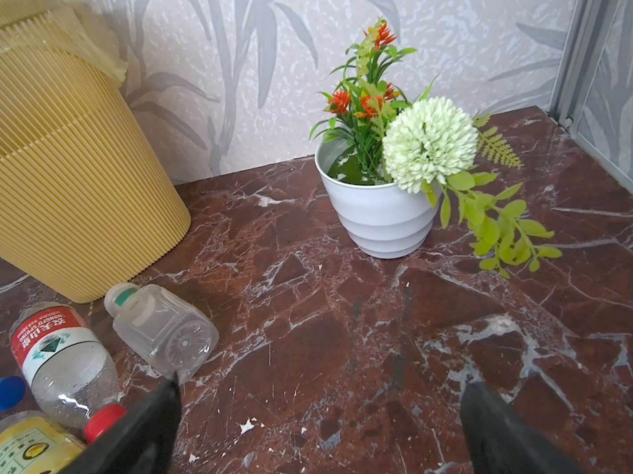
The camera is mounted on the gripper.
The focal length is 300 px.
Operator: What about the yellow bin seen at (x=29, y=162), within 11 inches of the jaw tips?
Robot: Nope.
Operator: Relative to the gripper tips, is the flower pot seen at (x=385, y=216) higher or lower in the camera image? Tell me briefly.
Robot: In the camera image, the flower pot seen at (x=385, y=216) appears higher than the gripper tips.
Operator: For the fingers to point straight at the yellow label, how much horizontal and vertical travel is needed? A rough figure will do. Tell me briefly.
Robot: About 9 inches left and 6 inches down.
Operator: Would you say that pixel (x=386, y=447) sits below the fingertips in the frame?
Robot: Yep.
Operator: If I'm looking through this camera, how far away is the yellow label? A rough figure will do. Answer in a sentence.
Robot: The yellow label sits about 9 inches away.
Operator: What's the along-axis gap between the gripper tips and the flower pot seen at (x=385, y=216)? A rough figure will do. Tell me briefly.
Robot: About 7 inches, forward only.
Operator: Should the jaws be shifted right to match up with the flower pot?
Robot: Yep.
